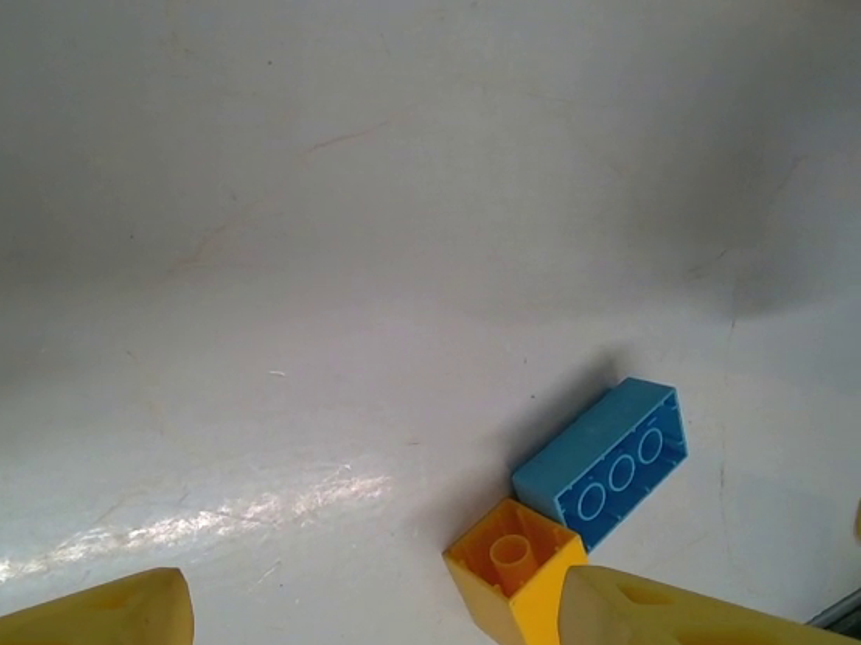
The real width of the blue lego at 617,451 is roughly 35 mm.
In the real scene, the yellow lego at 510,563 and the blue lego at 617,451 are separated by 53 mm, point to point.
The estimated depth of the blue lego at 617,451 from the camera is 204 mm.
